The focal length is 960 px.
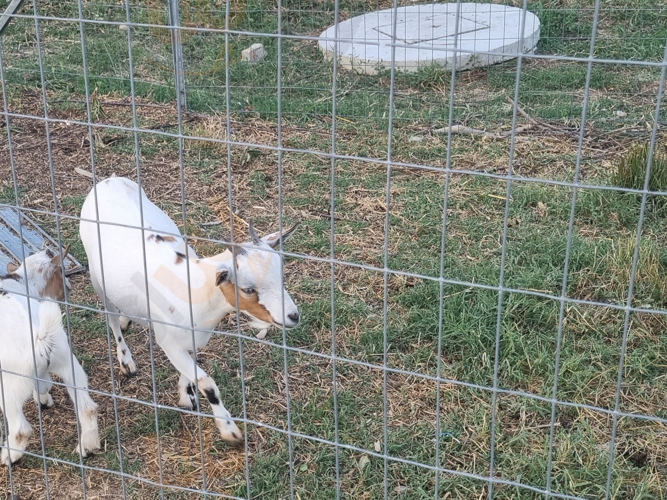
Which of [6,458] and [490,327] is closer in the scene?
[6,458]

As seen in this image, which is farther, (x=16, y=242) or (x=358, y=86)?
(x=358, y=86)

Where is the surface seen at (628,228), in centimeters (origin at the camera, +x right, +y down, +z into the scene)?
(146, -11, 496)

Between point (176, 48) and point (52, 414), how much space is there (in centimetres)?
307

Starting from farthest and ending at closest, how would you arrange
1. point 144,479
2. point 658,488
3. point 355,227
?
point 355,227, point 658,488, point 144,479

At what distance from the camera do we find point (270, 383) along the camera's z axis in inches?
152

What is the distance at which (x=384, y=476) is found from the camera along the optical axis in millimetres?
2466

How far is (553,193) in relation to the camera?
535 centimetres

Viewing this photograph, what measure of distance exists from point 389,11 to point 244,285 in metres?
5.61

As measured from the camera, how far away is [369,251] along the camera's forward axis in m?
4.77

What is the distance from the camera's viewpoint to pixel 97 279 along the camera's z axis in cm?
369

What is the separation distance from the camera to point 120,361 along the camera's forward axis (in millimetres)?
3968

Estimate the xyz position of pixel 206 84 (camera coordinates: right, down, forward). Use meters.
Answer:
(-0.94, -1.23, 7.01)

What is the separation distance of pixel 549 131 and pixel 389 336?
2.58 metres

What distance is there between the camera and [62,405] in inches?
147

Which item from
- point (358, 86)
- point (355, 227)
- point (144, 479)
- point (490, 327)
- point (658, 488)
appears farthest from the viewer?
point (358, 86)

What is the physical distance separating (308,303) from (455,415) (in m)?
0.97

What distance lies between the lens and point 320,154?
2.02 meters

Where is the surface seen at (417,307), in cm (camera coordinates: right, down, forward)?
(36, 25, 425)

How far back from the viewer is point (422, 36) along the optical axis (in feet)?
25.7

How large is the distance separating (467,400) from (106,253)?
4.88 ft

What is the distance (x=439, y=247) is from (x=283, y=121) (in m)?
1.86

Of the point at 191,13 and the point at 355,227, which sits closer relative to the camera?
the point at 355,227
